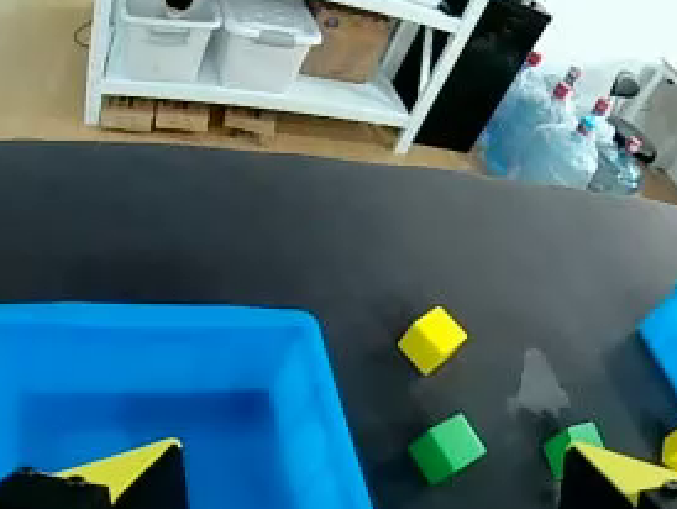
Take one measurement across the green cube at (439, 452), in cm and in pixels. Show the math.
Actual span ≈ 3.9 cm
Edges: (419, 465), (474, 431)
Apparent span = √((474 - 419)² + (465 - 431)²) = 65 px
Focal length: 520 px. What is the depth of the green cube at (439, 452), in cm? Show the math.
Depth = focal length × actual span / apparent span = 520 × 3.9 / 65 = 31.2 cm
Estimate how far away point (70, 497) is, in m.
0.067
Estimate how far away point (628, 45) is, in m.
2.507
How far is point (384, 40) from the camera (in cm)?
165.4
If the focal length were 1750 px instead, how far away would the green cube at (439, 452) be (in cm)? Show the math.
Depth = focal length × actual span / apparent span = 1750 × 3.9 / 65 = 105.0 cm
